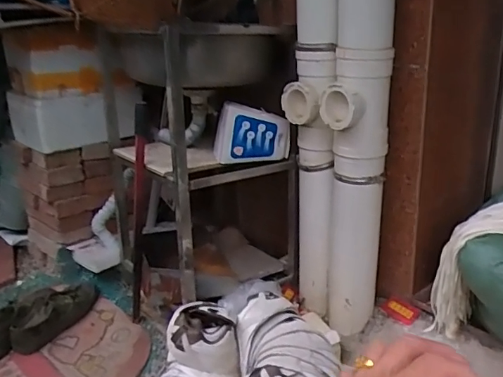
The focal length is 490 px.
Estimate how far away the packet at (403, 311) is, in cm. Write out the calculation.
Endpoints: (383, 302), (416, 319)
Actual size: about 8.9 cm
Apparent size = sqrt((416 - 383)^2 + (319 - 302)^2) = 37 px
Distance from the camera = focal length * actual size / apparent size = 490 * 8.9 / 37 = 117.9 cm
